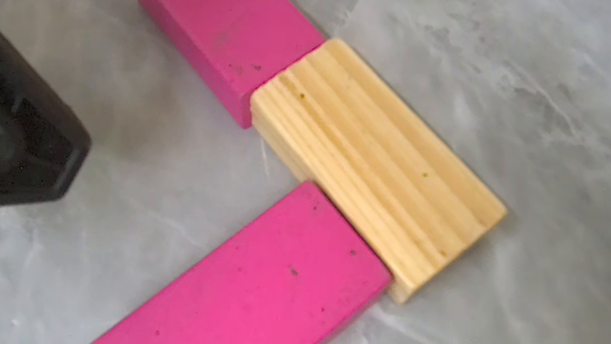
the wooden block at x=345, y=133 width (centimeters) = 2.9
viewer distance to the wooden block at x=345, y=133 (centimeters) = 11.5
the wooden block at x=345, y=133 tip-to-tip length (centimeters) = 5.9
